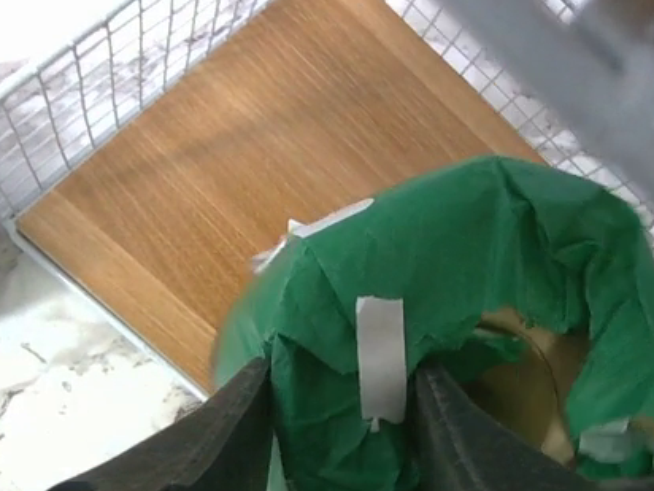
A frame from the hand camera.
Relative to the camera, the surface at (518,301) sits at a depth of 13.7 cm.
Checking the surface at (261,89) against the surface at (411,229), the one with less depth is the surface at (411,229).
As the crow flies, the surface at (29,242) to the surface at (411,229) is 17.2 cm.
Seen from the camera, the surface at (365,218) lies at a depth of 13.9 cm.
